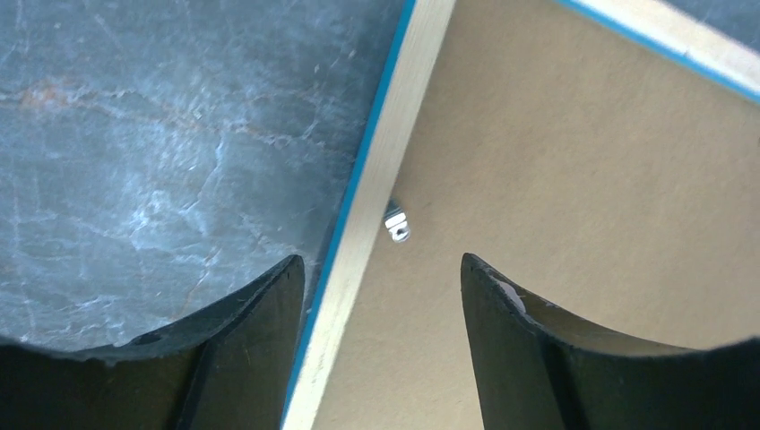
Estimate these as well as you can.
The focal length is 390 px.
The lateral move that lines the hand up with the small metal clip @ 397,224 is 7 millimetres to the right.
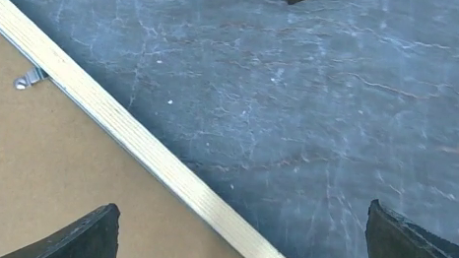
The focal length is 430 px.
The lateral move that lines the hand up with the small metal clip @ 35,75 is 119 millimetres to the left.
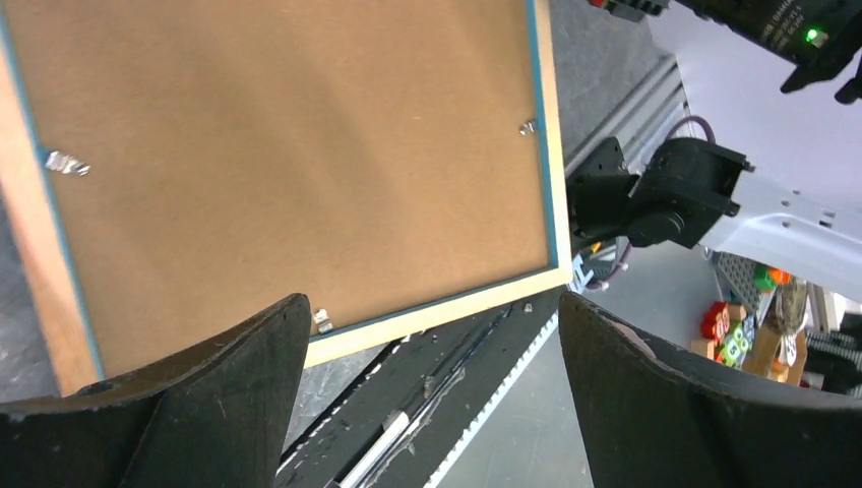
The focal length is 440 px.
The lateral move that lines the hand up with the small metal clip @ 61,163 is 180 millimetres to the left.
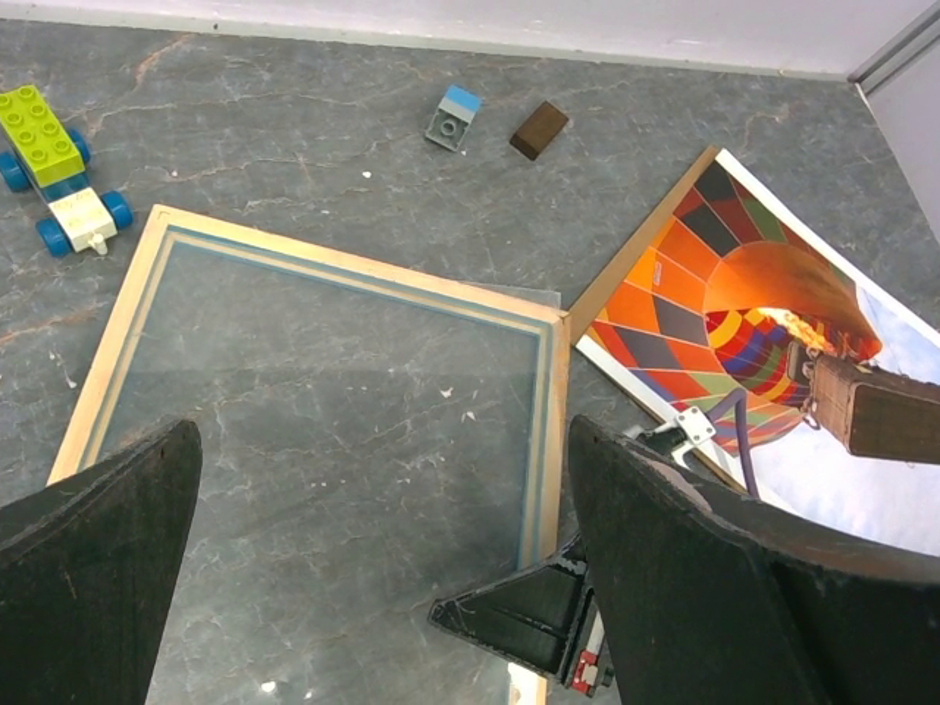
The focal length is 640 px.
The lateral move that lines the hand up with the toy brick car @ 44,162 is 222 millimetres to the left.
